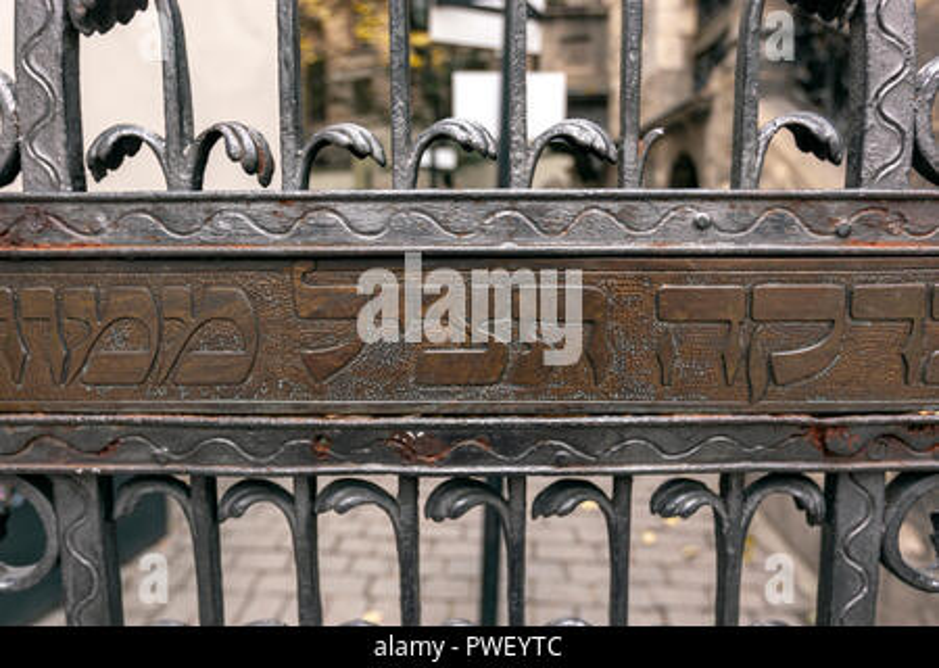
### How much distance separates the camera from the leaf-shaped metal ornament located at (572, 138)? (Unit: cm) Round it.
46 cm

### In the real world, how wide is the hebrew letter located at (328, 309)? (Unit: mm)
43 mm

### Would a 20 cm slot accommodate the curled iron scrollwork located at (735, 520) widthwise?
yes

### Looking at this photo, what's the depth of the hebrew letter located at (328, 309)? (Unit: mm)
483 mm

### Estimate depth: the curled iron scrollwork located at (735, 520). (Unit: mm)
493 mm

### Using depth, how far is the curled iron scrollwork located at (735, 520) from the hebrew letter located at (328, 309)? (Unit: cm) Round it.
34 cm

